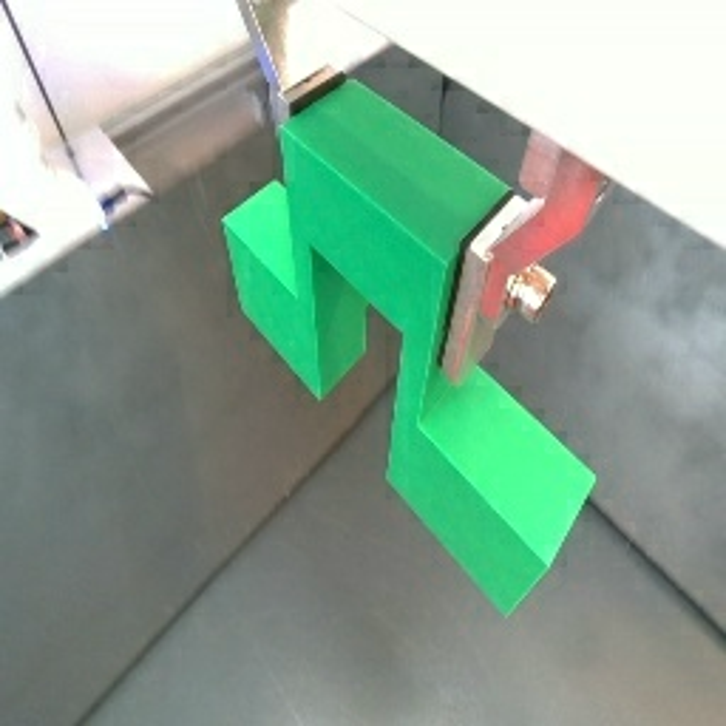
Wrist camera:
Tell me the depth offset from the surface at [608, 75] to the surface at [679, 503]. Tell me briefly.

28.3 cm farther.

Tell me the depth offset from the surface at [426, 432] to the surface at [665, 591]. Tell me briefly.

19.5 cm farther.

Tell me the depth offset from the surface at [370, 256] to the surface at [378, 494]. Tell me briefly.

25.4 cm farther.

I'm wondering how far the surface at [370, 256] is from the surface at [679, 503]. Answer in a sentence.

That's roughly 34.3 cm.

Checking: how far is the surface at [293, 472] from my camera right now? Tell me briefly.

38.2 cm from the camera.

